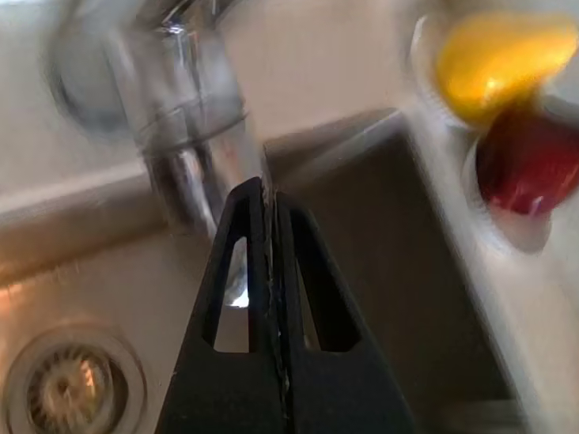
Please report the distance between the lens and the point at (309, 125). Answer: Approximately 33.1 cm.
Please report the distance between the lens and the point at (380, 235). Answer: Approximately 46.3 cm.
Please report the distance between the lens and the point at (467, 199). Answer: Approximately 42.0 cm.
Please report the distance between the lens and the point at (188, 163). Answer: Approximately 17.4 cm.
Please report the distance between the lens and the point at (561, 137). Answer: Approximately 38.3 cm.
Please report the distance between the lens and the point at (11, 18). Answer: Approximately 21.5 cm.
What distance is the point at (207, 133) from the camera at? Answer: Around 17.5 cm.
